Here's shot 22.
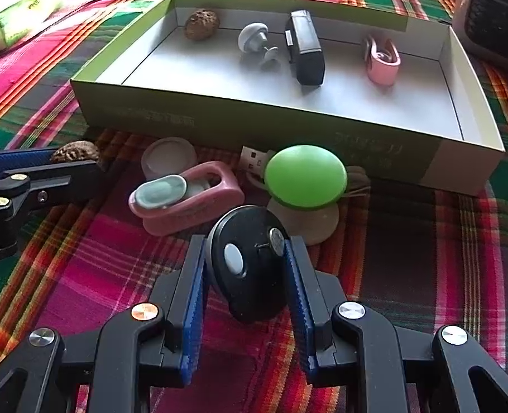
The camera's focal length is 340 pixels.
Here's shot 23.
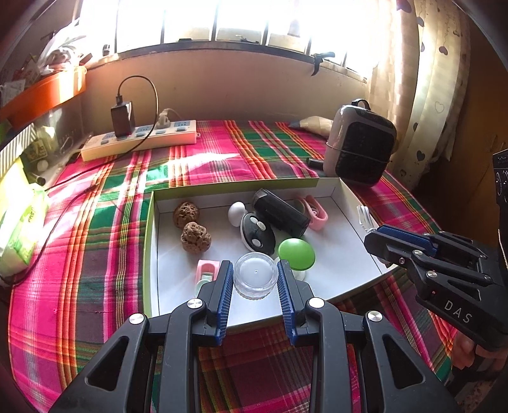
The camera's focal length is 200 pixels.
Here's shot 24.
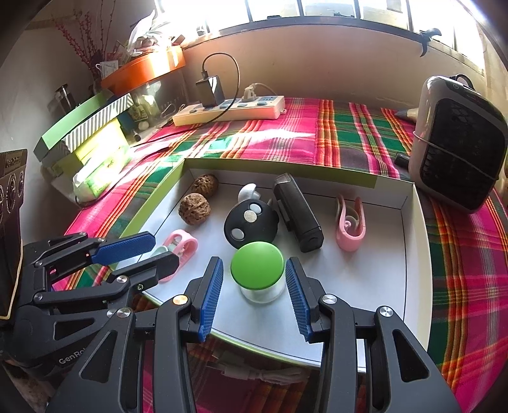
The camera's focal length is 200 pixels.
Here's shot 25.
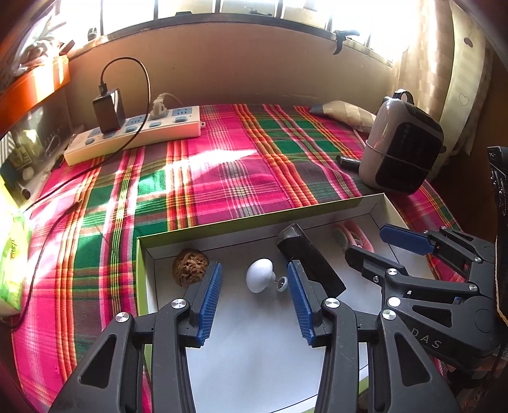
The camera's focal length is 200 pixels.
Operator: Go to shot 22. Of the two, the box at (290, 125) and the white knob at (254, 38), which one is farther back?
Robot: white knob
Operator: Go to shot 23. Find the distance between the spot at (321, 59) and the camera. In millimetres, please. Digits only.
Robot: 425
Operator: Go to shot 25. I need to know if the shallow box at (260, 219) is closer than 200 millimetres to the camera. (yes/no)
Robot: yes
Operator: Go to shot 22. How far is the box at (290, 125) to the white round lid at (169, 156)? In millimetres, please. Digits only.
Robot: 60
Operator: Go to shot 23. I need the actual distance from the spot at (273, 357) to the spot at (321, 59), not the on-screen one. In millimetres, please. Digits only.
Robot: 684
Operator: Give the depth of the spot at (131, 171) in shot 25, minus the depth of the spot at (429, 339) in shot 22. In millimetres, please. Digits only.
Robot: 142
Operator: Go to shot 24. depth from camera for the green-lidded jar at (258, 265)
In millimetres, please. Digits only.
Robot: 114
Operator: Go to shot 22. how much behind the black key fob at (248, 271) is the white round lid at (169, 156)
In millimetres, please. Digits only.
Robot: 47
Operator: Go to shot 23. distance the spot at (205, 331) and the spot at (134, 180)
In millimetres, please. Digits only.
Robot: 260
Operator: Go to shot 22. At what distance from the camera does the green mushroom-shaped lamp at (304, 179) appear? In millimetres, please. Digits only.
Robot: 134
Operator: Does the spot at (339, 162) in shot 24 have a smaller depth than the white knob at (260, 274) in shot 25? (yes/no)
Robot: no
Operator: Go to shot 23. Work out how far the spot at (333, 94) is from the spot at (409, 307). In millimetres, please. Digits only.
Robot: 623
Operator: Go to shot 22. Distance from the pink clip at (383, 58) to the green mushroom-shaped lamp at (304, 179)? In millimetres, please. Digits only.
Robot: 142
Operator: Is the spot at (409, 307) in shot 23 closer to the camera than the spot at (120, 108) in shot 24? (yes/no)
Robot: yes
